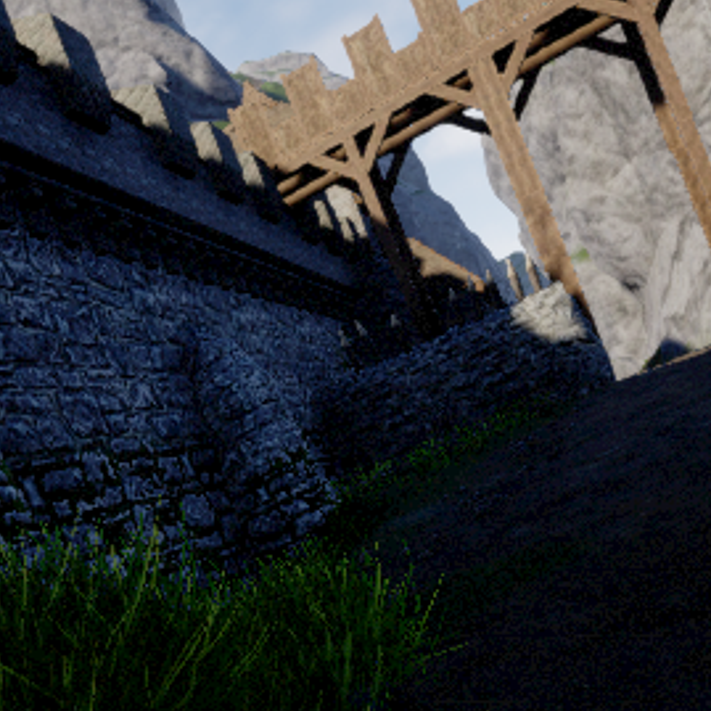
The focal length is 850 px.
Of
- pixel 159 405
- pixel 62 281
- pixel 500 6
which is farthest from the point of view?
pixel 500 6

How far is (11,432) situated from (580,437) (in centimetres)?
976

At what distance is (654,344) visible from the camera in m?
59.5

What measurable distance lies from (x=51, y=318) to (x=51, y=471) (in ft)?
10.1

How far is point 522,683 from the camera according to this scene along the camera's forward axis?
623cm

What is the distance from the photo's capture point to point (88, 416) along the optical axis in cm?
1376

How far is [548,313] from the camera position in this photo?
24582mm

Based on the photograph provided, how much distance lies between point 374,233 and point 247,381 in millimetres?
23532

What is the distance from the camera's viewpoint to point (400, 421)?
25287 millimetres

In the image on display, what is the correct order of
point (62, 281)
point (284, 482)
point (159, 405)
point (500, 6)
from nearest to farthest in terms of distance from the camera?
1. point (62, 281)
2. point (159, 405)
3. point (284, 482)
4. point (500, 6)

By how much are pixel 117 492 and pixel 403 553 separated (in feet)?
16.3

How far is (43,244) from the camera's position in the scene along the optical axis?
14.9 meters

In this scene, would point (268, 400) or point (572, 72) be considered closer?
point (268, 400)

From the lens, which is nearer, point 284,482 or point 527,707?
point 527,707

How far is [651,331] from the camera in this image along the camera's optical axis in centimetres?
6203

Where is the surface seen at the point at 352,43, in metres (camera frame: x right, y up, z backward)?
(-0.32, 8.61, -27.24)

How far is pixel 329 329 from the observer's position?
3082 centimetres

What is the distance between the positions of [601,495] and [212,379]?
9.78 meters

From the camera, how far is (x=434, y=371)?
82.8 ft

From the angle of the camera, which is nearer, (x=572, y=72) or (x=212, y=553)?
(x=212, y=553)

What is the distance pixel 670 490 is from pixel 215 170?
660 inches

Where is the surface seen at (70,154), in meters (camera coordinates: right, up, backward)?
(-5.37, 3.59, -16.29)

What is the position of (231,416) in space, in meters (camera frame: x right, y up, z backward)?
(-2.68, -1.36, -17.95)
